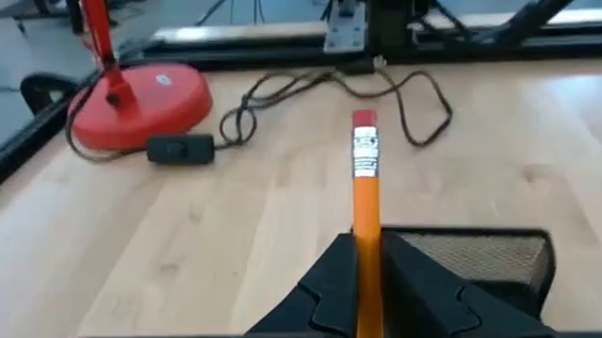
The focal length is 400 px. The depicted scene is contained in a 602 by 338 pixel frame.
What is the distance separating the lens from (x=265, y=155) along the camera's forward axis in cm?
37.4

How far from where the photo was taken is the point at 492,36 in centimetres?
46.7

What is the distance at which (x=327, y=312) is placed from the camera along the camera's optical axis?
63mm

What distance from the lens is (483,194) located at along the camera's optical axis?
0.30 m

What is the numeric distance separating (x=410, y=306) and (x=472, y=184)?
0.858 feet

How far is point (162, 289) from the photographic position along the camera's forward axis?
26.8 cm

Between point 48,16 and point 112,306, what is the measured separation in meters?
4.57

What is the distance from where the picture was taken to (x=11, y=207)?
359 millimetres

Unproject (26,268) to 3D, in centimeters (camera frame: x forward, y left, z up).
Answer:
(29.8, 19.8, -7.2)

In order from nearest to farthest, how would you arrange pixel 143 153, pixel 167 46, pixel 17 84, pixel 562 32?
pixel 143 153 → pixel 562 32 → pixel 167 46 → pixel 17 84

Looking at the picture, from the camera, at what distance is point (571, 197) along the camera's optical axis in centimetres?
28.3

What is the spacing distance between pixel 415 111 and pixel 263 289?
24.6 cm

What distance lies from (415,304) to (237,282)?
0.21 m

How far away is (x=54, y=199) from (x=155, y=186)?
0.09 metres

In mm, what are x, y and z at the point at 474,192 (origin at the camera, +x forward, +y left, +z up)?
(301, -136, -18)

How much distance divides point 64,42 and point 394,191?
3.96 meters

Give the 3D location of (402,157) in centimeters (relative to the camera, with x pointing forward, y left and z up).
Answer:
(34.7, -9.0, 1.0)

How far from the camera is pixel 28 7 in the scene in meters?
4.33

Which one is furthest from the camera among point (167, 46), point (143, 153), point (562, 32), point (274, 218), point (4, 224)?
point (167, 46)

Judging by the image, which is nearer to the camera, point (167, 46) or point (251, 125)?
point (251, 125)

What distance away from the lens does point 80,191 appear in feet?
1.20

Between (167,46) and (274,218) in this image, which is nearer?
(274,218)

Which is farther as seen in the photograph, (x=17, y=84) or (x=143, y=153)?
(x=17, y=84)
